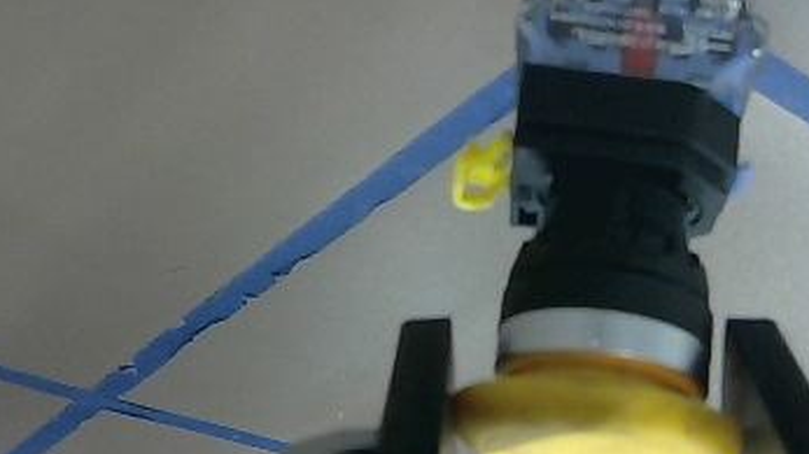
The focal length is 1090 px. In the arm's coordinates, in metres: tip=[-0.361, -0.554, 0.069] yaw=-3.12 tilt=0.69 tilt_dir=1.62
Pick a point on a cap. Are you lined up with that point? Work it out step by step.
Cap: at (591, 431)
Going straight down, the gripper lands at: (591, 366)
Error right in the image ≈ -0.002 m
Error up in the image ≈ 0.019 m (as if seen from straight overhead; perspective puts the point's pixel below the landing spot)
Image right, in the arm's axes = (cos(yaw), sin(yaw)) = (cos(-3.12), sin(-3.12)) = (-1.000, -0.022)
Image up, in the arm's axes = (-sin(yaw), cos(yaw)) = (0.022, -1.000)
Move = error right × image right + error up × image up = -0.002 × (-1.000, -0.022) + 0.019 × (0.022, -1.000) = (0.002, -0.019) m
Goal = tip + move = (-0.361, -0.554) + (0.002, -0.019) = (-0.359, -0.573) m
Distance to move = √(0.002² + (-0.019)²) = 0.019 m
Lined up (within 0.02 m)? 0.019 < 0.02, so yes
